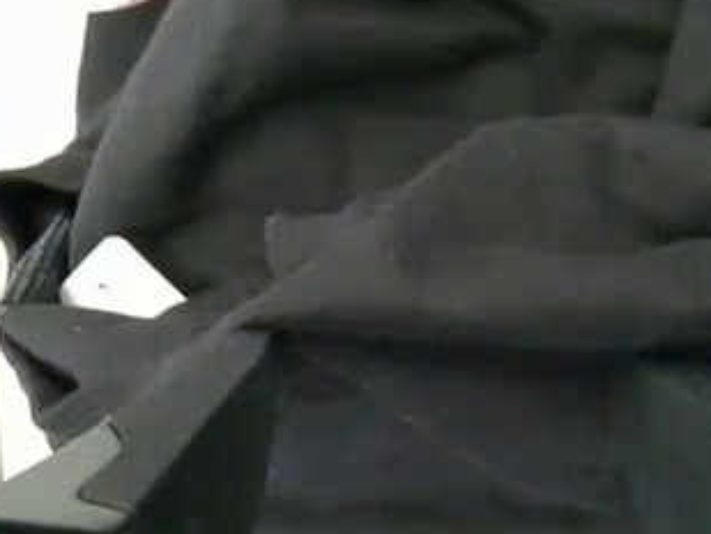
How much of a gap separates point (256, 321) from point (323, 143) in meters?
0.063

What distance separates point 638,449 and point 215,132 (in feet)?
0.347

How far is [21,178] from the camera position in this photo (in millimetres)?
193

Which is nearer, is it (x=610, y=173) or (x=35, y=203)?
(x=610, y=173)

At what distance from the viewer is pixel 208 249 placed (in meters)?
0.172

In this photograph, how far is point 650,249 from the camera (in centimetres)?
10.3

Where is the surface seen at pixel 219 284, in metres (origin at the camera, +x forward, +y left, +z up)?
(0.170, 0.030, -0.004)

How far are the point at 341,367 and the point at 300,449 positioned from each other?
1.01 inches

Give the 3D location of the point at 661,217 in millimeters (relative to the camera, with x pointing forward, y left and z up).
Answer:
(105, -44, 7)

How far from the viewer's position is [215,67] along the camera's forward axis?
15.2 cm

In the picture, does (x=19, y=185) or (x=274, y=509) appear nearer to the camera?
(x=274, y=509)

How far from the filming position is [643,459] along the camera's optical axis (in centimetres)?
9.6

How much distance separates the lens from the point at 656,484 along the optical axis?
92 mm

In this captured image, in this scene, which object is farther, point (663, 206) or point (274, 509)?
point (274, 509)

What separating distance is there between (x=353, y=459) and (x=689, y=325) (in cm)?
6.5

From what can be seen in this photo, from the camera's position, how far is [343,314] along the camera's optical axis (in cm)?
10.7

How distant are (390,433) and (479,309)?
0.038 meters

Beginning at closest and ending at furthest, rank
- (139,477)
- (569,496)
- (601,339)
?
(139,477) → (601,339) → (569,496)

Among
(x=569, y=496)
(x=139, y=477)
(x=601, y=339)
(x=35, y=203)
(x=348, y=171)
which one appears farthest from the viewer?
(x=35, y=203)

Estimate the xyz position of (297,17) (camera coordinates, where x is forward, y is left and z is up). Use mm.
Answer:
(145, 11, 49)

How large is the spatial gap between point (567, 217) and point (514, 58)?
2.53 inches

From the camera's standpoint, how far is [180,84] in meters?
0.158

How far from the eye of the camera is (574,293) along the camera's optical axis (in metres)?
0.101
